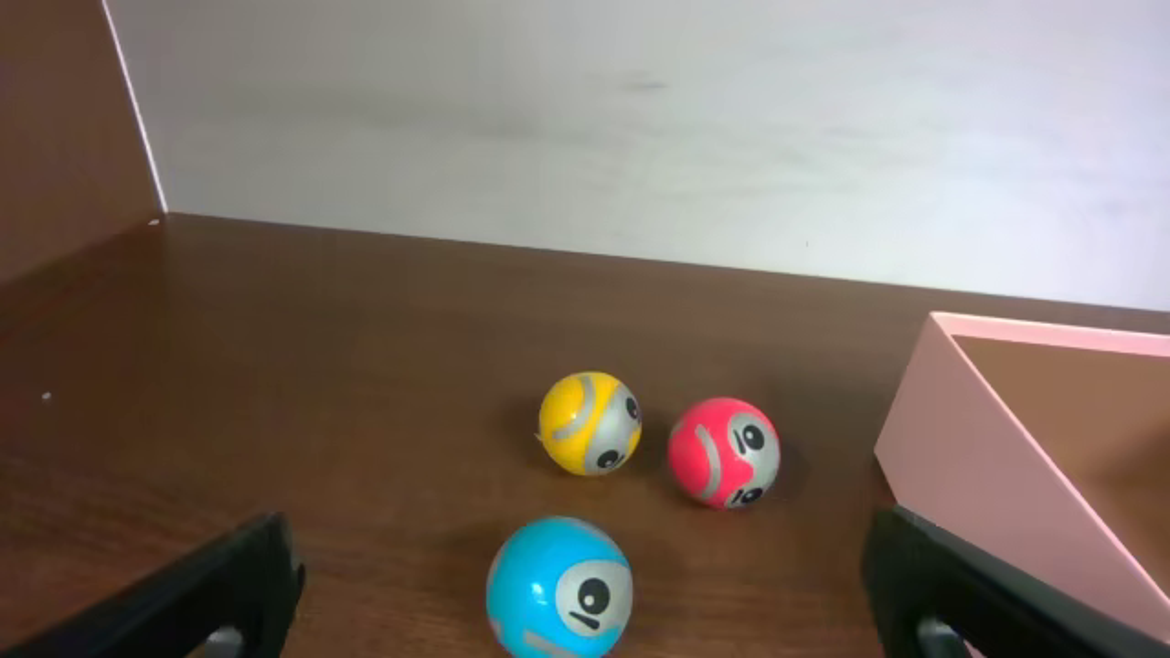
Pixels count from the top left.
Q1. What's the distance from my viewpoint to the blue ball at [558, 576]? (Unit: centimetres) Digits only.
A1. 22.1

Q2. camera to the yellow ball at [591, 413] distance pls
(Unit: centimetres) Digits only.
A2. 32.1

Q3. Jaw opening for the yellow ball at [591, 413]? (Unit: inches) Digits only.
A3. 2.2

